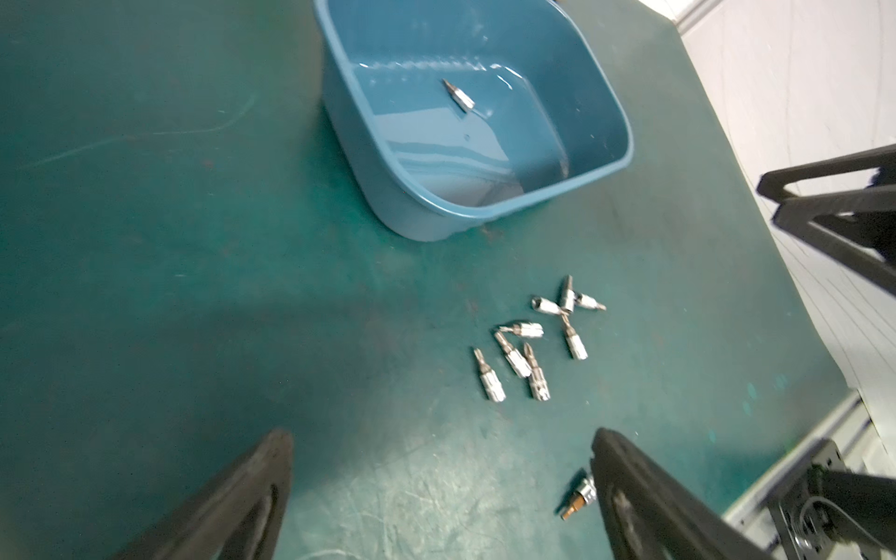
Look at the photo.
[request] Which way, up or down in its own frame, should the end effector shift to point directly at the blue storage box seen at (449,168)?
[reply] up
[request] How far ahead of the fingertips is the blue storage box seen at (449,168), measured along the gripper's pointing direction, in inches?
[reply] 7.2 inches
